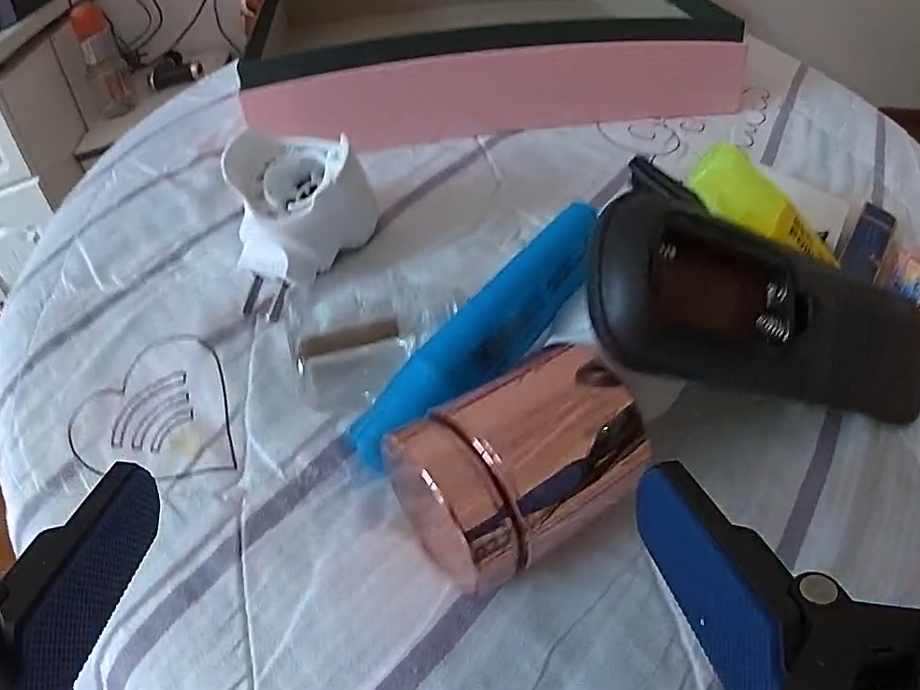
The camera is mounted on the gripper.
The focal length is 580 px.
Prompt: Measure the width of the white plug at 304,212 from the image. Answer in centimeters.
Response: 5.1 cm

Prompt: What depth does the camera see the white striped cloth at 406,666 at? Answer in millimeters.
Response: 119 mm

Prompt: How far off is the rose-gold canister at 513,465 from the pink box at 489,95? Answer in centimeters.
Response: 21.4 cm

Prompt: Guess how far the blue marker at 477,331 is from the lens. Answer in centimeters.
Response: 16.1 cm

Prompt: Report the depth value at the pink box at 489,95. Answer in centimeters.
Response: 27.8 cm

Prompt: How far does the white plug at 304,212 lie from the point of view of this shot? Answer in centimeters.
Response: 20.3 cm

